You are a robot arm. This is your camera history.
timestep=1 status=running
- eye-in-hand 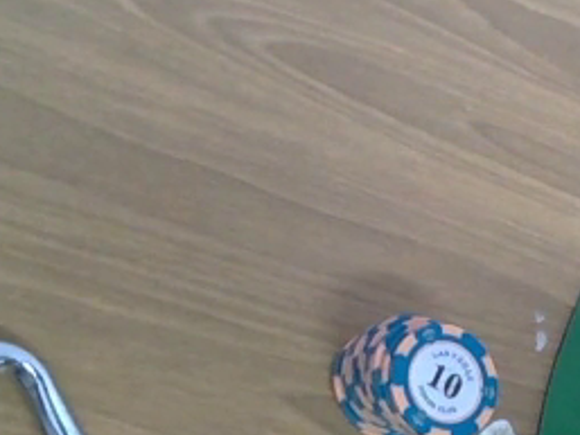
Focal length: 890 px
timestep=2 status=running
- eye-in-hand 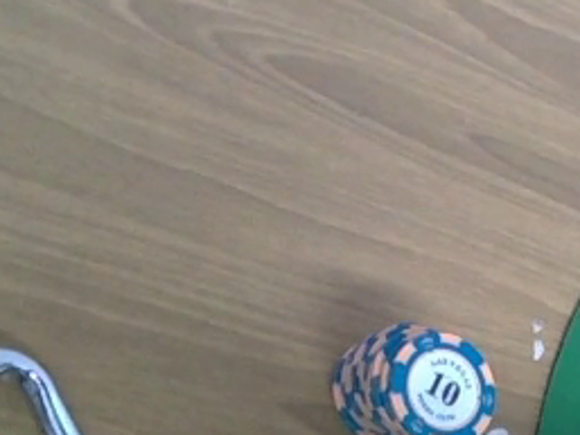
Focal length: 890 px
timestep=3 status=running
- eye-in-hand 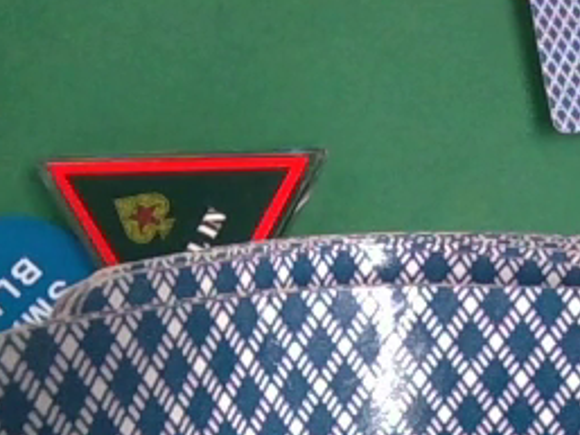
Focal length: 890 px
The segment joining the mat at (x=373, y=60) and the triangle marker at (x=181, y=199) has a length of 61 mm.
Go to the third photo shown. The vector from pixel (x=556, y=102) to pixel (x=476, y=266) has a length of 163 mm.
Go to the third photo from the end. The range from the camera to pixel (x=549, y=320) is 370 mm.
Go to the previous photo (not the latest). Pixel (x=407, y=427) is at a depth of 284 mm.
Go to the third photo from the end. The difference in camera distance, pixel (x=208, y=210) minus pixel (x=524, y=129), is -63 mm.
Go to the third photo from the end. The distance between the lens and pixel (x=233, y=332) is 326 mm.
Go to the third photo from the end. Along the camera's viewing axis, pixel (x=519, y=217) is 385 mm out.
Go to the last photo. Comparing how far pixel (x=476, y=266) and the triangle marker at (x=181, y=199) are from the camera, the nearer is pixel (x=476, y=266).
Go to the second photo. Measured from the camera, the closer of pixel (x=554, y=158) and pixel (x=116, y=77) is pixel (x=116, y=77).
